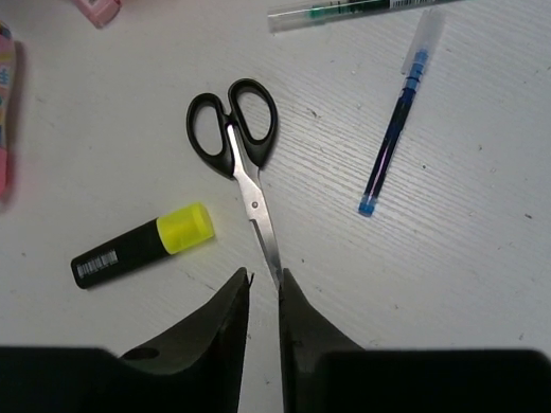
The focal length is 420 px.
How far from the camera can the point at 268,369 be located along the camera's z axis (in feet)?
0.88

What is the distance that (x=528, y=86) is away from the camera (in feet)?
0.86

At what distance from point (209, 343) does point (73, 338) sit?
26.3cm

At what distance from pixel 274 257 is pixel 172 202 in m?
0.08

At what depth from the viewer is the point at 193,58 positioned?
30.9 centimetres

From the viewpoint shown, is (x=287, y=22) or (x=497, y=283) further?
(x=287, y=22)

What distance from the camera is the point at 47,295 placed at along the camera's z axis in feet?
1.00

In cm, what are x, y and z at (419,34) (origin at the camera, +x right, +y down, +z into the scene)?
(9.6, -11.5, 28.1)

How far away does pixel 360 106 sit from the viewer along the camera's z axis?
0.28m

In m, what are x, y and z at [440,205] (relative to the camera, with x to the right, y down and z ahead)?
(0.105, 0.000, 0.263)

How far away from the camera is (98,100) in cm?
31.9

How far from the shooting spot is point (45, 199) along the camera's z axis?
1.036 ft

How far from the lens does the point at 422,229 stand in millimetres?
263

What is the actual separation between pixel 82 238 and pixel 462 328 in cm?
27.0

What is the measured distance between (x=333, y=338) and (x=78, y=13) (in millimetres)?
347

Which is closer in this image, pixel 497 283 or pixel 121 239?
pixel 497 283

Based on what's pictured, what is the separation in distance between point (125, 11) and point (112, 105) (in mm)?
74

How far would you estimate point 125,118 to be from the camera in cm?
31.3

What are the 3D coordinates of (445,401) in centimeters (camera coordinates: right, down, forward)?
(1.3, 1.5, 3.0)

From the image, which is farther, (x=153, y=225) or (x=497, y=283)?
(x=153, y=225)

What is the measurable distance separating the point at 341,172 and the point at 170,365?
0.743 ft
